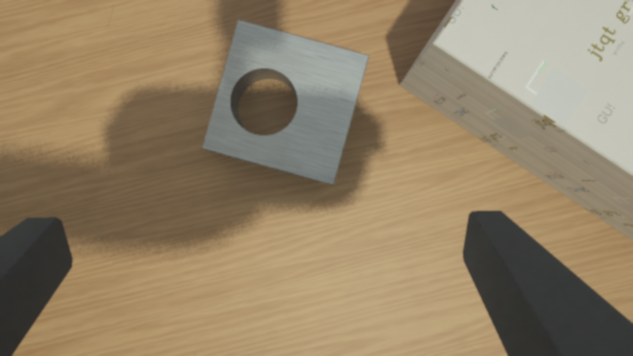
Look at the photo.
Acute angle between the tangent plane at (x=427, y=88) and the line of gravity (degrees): 0
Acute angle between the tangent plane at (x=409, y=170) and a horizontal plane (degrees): 0
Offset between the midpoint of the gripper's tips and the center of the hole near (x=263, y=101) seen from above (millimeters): 62
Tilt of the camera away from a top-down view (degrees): 1
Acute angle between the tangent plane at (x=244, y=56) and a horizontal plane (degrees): 0
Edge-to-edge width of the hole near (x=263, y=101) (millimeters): 38
